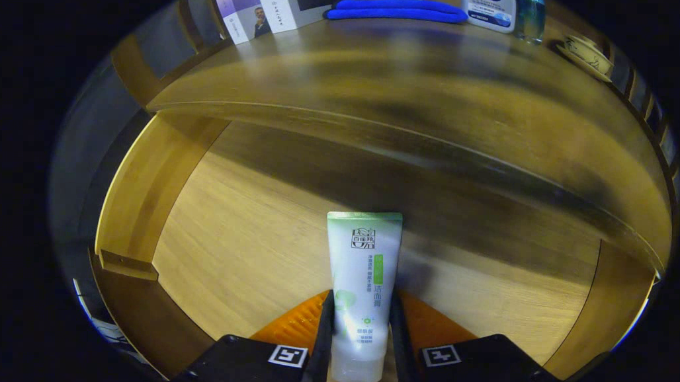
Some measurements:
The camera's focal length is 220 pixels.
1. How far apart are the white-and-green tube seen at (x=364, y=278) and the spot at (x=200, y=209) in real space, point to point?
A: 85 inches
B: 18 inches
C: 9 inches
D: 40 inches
C
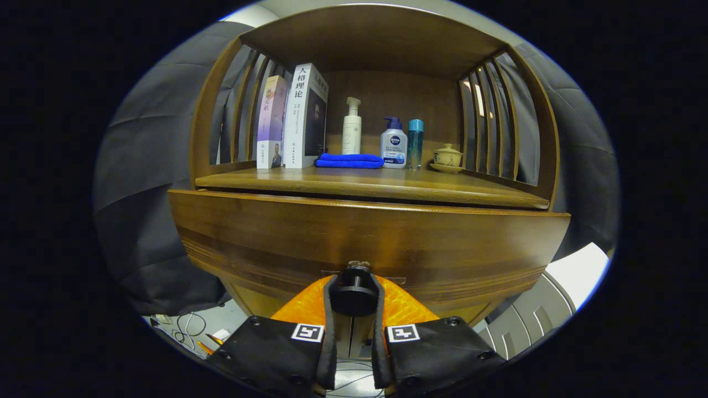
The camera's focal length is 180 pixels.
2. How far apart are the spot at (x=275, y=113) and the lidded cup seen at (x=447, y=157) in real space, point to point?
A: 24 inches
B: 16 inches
B
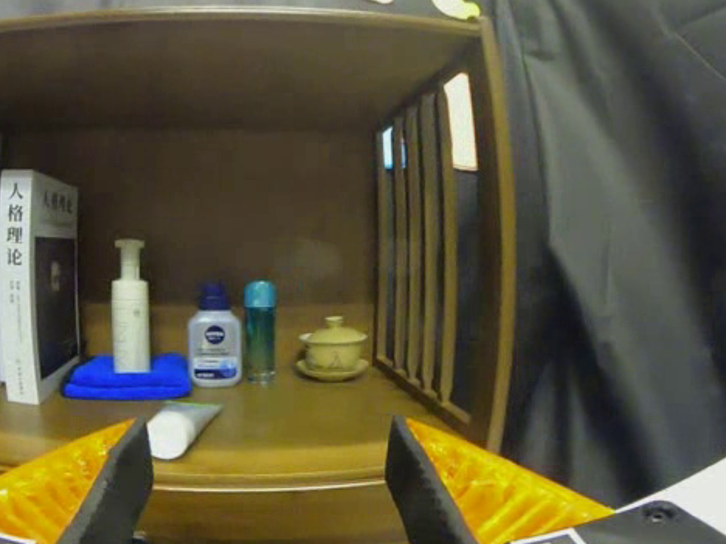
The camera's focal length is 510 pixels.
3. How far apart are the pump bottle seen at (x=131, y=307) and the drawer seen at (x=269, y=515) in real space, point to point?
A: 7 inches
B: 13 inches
B
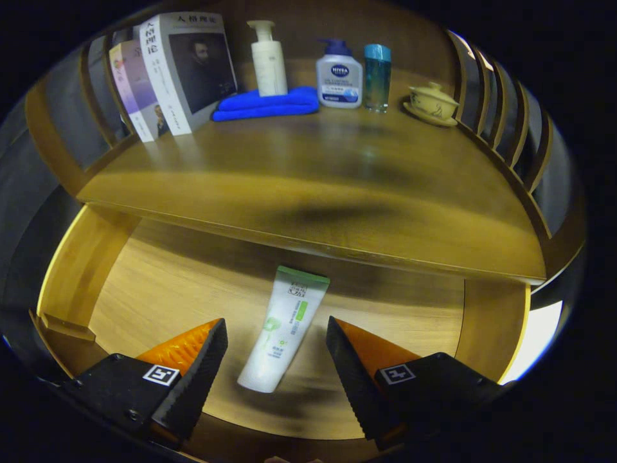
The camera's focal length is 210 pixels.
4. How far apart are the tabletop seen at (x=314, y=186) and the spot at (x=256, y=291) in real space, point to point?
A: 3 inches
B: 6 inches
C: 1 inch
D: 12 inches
B
